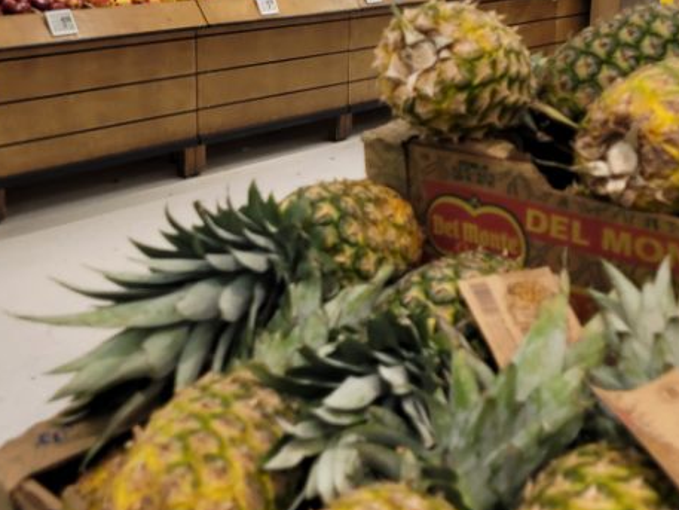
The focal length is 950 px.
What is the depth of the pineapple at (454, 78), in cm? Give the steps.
Edge pixels: (373, 66), (533, 66)
True size ≈ 28.2 cm
Size in the image = 533 - 373 = 160 px
Distance = focal length · true size / size in the image = 950 · 28.2 / 160 = 167.4 cm
